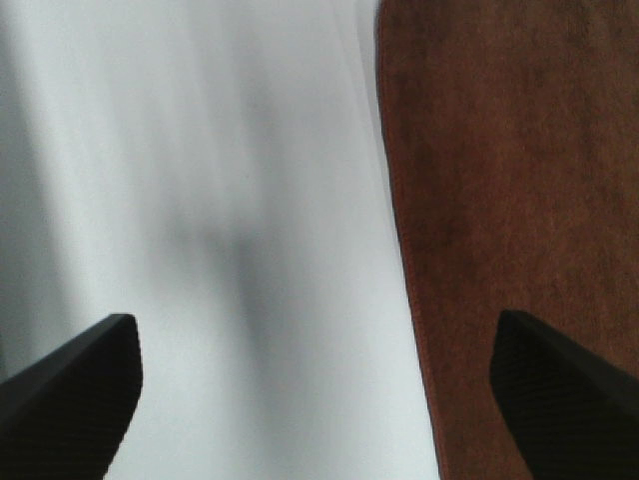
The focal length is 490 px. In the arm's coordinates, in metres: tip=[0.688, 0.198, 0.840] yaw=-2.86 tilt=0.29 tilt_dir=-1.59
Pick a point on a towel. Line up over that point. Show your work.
Towel: pixel (520, 180)
Where the gripper would land: (291, 265)
Gap right in the image ≈ 0.109 m
Gap up in the image ≈ 0.041 m
Image right, in the arm's axes = (cos(yaw), sin(yaw)) = (cos(-2.86), sin(-2.86)) = (-0.961, -0.278)
Image up, in the arm's axes = (-sin(yaw), cos(yaw)) = (0.278, -0.961)
Move = gap right * image right + gap up * image up = 0.109 * (-0.961, -0.278) + 0.041 * (0.278, -0.961) = (-0.093, -0.070) m
Target = tip + move = (0.688, 0.198) + (-0.093, -0.070) = (0.595, 0.128) m
Length of the move = sqrt((-0.093)^2 + (-0.070)^2) = 0.116 m
Lined up to begin with (within 0.02 m)? 0.116 >= 0.02, so no
